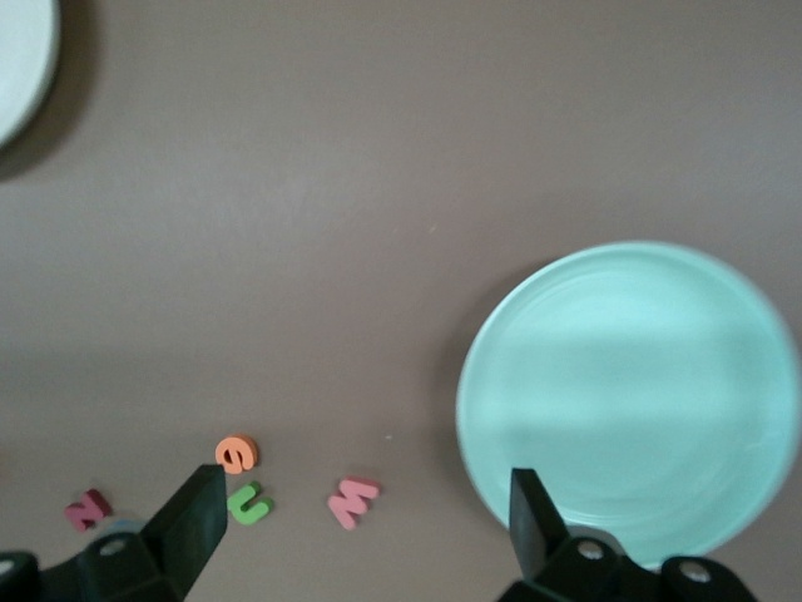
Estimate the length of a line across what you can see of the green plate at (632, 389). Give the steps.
Physical size ~ 18.3 cm
Opposite edges: (596, 528), (676, 245)
Size in the image = sqrt((676 - 596)**2 + (528 - 245)**2) = 294 px
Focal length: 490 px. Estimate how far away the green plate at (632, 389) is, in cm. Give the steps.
Depth = focal length * physical size / size in the image = 490 * 18.3 / 294 = 30.5 cm
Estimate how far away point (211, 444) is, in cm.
33.2
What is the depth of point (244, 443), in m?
0.32
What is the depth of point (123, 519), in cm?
33.9
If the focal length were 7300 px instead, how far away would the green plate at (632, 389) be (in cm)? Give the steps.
Depth = focal length * physical size / size in the image = 7300 * 18.3 / 294 = 454.4 cm
